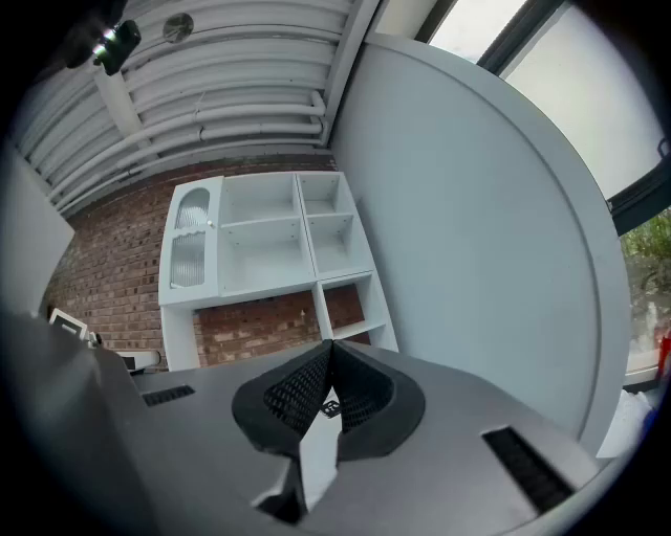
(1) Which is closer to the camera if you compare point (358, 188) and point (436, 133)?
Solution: Measured from the camera, the closer of point (358, 188) and point (436, 133) is point (436, 133).
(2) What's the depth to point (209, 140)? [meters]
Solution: From where the picture was taken, point (209, 140) is about 0.88 m away.
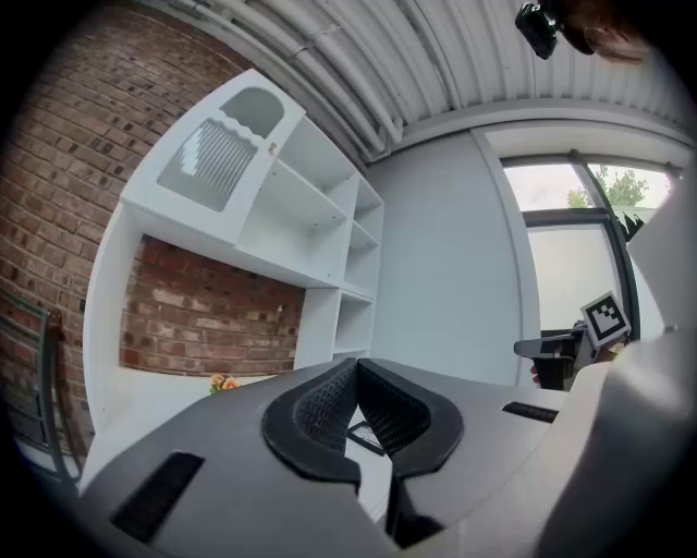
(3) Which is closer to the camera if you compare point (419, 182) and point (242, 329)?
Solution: Measured from the camera, the closer of point (419, 182) and point (242, 329) is point (242, 329).
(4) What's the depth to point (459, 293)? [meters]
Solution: From where the picture was taken, point (459, 293) is about 0.81 m away.
